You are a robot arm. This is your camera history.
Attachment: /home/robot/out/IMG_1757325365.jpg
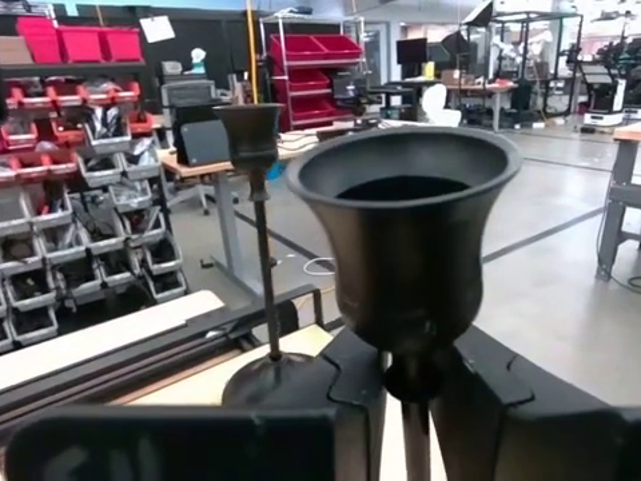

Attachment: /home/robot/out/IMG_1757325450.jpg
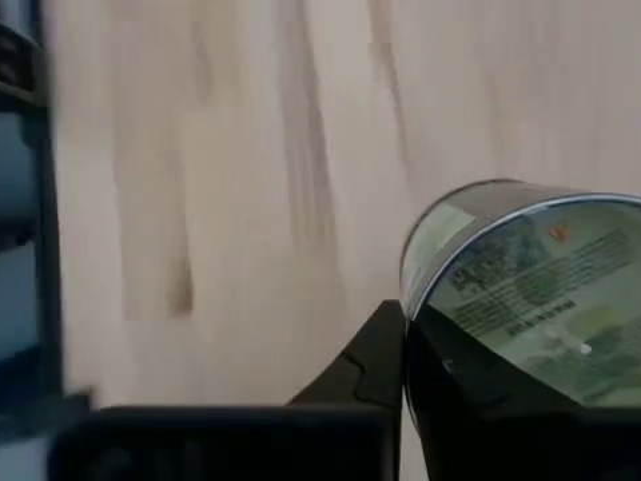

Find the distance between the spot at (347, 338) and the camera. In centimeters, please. 24.6
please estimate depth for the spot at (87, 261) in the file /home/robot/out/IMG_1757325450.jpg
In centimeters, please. 30.0
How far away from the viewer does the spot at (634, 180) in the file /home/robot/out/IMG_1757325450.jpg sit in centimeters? 21.1
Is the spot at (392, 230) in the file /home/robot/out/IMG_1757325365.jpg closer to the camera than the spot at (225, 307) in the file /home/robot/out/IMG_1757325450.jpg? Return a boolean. True
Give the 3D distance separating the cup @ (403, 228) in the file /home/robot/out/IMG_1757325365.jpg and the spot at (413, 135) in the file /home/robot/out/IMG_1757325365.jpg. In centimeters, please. 2.8
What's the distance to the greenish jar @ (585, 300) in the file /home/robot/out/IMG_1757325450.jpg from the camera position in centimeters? 12.1
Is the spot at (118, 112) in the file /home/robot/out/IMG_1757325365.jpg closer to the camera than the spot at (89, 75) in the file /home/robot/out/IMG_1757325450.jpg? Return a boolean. False
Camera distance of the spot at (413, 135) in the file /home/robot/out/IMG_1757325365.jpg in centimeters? 8.2
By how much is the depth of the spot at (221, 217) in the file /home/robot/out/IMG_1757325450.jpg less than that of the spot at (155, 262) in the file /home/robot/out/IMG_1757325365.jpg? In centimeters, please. 193.3
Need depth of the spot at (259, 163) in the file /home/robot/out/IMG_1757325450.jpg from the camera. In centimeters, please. 27.3
